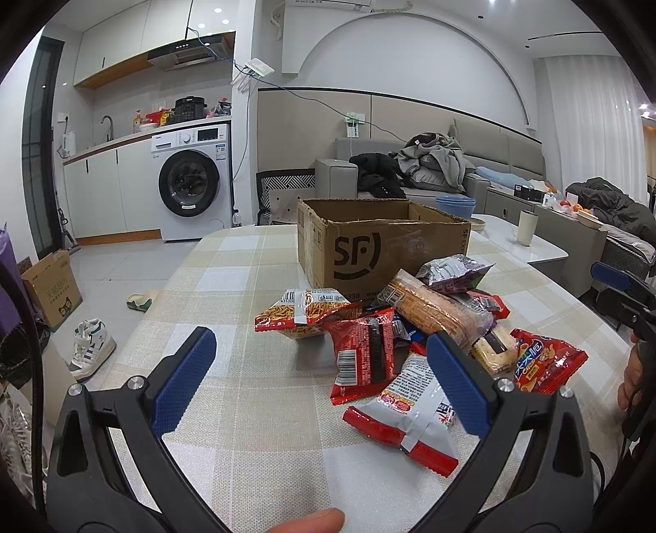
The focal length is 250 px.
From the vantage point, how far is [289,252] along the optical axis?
609 millimetres

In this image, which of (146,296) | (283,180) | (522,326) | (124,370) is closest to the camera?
(124,370)

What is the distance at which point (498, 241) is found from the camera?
1.061 meters

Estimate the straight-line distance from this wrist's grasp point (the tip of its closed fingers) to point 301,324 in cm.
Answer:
13.3

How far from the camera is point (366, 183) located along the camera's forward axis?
7.290ft

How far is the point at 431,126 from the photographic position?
113.13 inches

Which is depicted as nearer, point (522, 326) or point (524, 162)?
point (522, 326)

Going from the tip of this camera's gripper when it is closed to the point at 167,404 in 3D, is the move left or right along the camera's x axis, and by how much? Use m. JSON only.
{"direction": "left", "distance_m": 0.051}

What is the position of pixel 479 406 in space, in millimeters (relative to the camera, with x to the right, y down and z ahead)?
(53, 50, 61)

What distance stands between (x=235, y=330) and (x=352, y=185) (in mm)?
2073

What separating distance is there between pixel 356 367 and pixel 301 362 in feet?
0.262

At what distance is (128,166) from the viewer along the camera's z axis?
7.080ft

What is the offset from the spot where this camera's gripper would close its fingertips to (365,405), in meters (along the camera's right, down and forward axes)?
(0.040, 0.096, 0.064)

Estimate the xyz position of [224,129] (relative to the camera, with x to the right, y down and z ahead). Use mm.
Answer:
(-1013, -1347, 2254)

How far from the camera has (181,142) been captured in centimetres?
218.5

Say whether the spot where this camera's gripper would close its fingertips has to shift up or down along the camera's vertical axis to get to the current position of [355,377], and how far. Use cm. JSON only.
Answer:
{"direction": "down", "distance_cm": 8.9}

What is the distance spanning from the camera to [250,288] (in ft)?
1.488

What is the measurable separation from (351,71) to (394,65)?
0.633m

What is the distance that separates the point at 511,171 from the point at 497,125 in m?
0.769

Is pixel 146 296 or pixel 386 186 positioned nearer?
pixel 146 296

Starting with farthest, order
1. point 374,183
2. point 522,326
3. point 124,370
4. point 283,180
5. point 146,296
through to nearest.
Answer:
point 283,180 > point 374,183 > point 146,296 > point 522,326 > point 124,370

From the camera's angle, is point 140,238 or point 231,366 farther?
point 140,238

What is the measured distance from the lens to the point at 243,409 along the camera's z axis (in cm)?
22.1

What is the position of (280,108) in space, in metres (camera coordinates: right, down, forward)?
(-0.506, -1.876, 2.745)

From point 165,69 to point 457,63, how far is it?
4131 millimetres

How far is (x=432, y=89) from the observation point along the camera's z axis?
2.701 m

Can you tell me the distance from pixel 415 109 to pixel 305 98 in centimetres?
146.4
